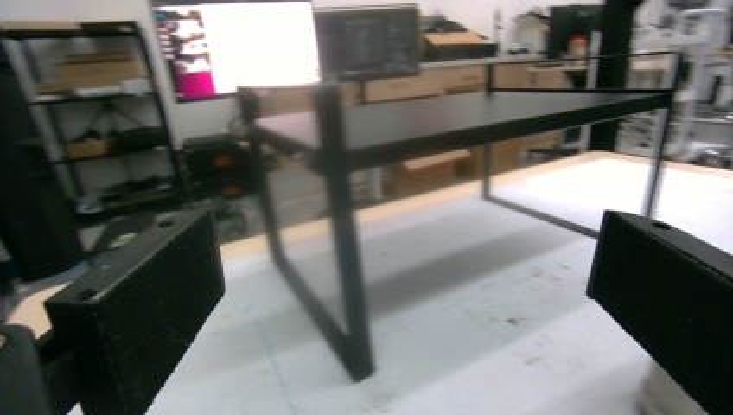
Given point column 227, row 101 and point column 332, row 37, return the one closer to the camera.
Answer:
point column 332, row 37
Tell me the distance from the viewpoint to point column 54, row 137.
Answer:
8 feet
please estimate depth for point column 85, row 76
Answer:
8 feet
I'd like to know which is nearer the camera: point column 152, row 177 or point column 235, row 71.
Answer:
point column 235, row 71
